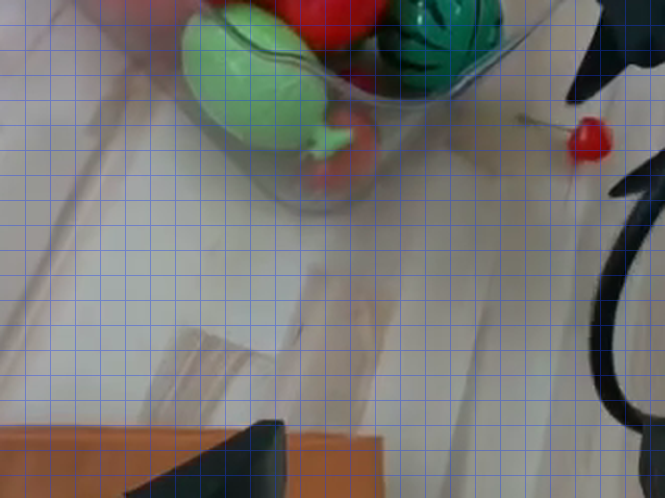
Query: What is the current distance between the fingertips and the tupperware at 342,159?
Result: Around 20.8 cm
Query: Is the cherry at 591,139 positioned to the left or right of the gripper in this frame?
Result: Right
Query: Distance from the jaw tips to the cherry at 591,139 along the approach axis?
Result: Around 28.2 cm
